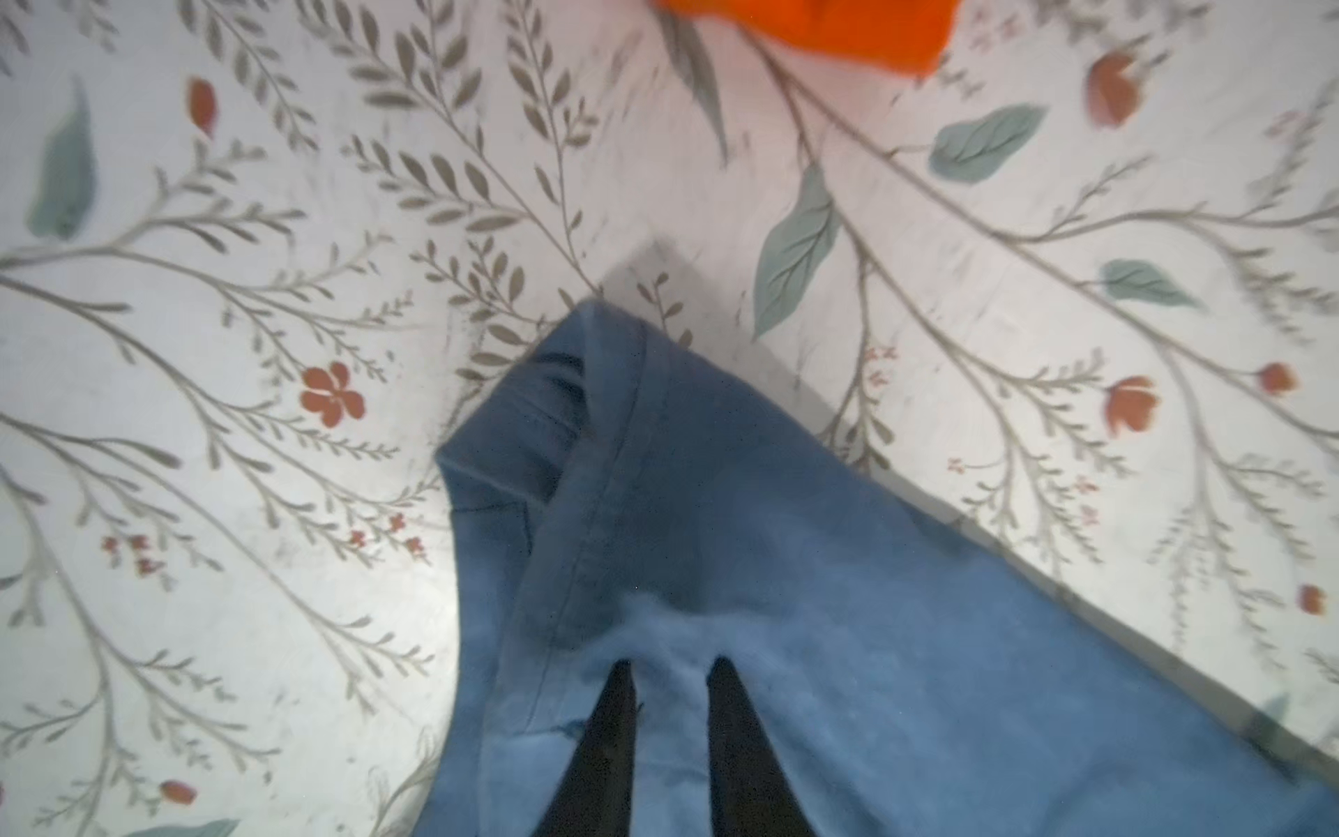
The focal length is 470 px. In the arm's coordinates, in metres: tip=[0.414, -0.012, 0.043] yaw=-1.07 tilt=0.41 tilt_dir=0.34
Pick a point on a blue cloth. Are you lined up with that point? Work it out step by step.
Blue cloth: at (667, 536)
Going straight down, the gripper lands at: (659, 632)
Error right in the image ≈ 0.002 m
Error up in the image ≈ 0.023 m
Image right, in the arm's axes = (cos(yaw), sin(yaw)) = (cos(-1.07), sin(-1.07)) = (0.480, -0.877)
Image up, in the arm's axes = (-sin(yaw), cos(yaw)) = (0.877, 0.480)
Move = error right × image right + error up × image up = 0.002 × (0.480, -0.877) + 0.023 × (0.877, 0.480) = (0.021, 0.009) m
New position = tip + move = (0.414, -0.012) + (0.021, 0.009) = (0.435, -0.003) m
Length of the move = √(0.021² + 0.009²) = 0.023 m
Lined up (within 0.02 m)? 0.023 ≥ 0.02, so no
